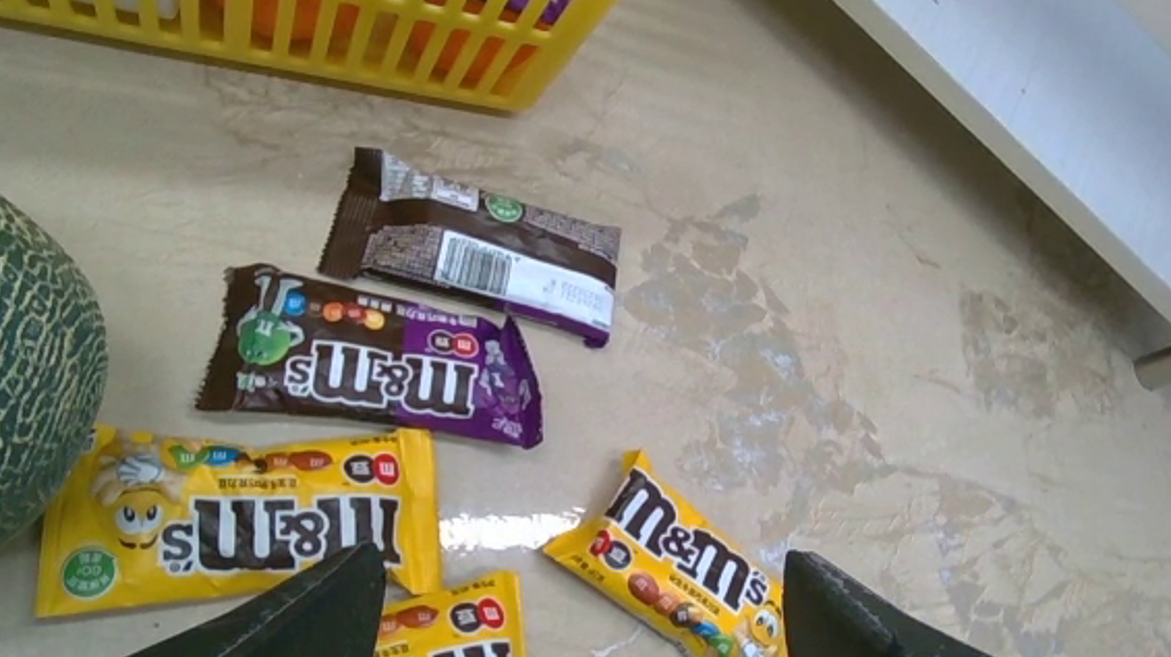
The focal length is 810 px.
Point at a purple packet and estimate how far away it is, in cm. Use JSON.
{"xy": [309, 347], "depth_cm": 30.5}
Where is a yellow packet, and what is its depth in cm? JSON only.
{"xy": [158, 521], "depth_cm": 26.5}
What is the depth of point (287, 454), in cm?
29.1
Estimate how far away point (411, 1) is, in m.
0.30
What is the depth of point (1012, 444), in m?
0.48
